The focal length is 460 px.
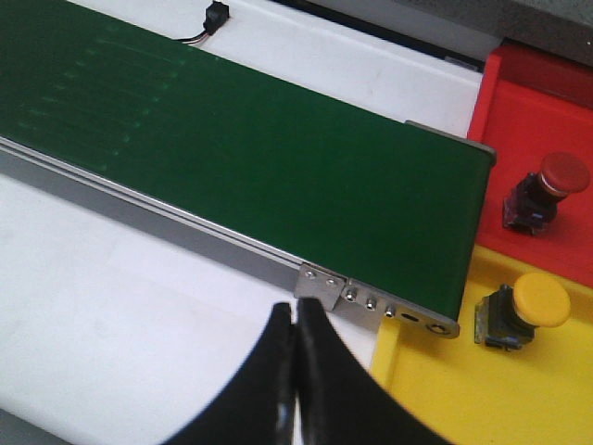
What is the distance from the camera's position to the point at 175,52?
0.400 metres

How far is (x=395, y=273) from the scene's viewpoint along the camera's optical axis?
12.46 inches

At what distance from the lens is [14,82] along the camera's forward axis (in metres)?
0.370

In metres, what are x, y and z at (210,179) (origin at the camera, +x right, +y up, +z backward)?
(-0.062, 0.024, -0.341)

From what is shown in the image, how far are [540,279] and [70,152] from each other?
34.8 cm

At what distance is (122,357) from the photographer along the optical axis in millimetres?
340

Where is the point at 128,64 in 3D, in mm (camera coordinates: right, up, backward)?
(-140, 125, -390)

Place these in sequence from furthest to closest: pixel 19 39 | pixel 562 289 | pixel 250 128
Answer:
pixel 19 39, pixel 250 128, pixel 562 289

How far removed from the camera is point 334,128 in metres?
0.374

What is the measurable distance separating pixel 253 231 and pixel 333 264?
6.1 cm

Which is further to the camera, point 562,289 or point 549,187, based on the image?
point 549,187

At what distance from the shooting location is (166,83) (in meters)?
0.382

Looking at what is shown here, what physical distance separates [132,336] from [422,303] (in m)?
0.215

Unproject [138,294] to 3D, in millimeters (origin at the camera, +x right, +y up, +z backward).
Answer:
(-123, -65, -364)

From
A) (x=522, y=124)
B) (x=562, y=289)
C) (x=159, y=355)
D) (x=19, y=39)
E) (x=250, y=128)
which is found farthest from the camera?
(x=522, y=124)

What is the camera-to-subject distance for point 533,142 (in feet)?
1.556

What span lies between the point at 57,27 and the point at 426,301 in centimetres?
38.2

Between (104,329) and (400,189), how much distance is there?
249 millimetres

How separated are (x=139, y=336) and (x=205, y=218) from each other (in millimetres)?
107

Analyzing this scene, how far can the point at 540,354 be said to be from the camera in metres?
0.367

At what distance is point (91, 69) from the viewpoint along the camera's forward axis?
38.3cm

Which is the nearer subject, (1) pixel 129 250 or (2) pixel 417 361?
(2) pixel 417 361

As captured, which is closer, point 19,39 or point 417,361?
point 417,361
